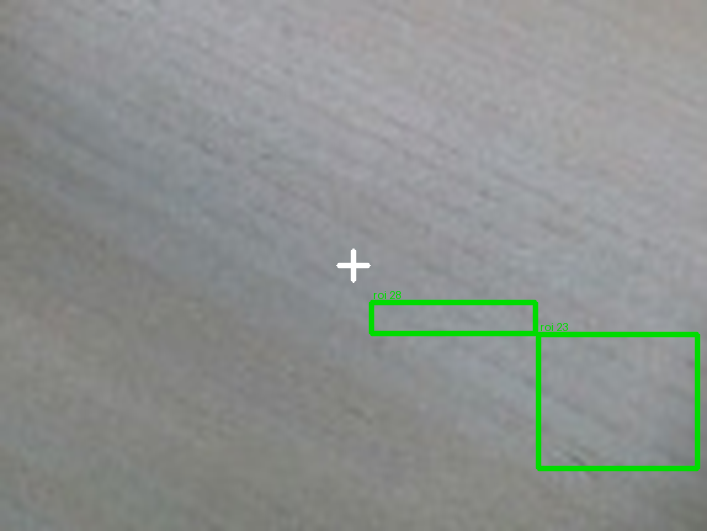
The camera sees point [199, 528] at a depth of 95 mm.
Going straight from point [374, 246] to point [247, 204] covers 12 mm.
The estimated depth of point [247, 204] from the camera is 106 mm.
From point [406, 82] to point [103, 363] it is 40 mm.
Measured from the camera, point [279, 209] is 106 mm away.
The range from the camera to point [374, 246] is 106 mm.
